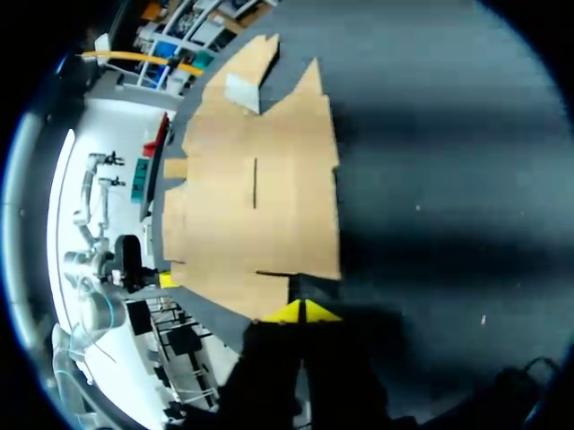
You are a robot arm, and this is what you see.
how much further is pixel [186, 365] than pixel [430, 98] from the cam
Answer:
94.7 inches
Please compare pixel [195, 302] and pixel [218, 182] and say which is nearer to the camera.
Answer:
pixel [218, 182]
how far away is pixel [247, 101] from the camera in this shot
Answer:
5.3 inches
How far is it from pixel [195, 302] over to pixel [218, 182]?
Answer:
7.2 inches
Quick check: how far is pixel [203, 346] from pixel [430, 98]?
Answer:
130.5 inches
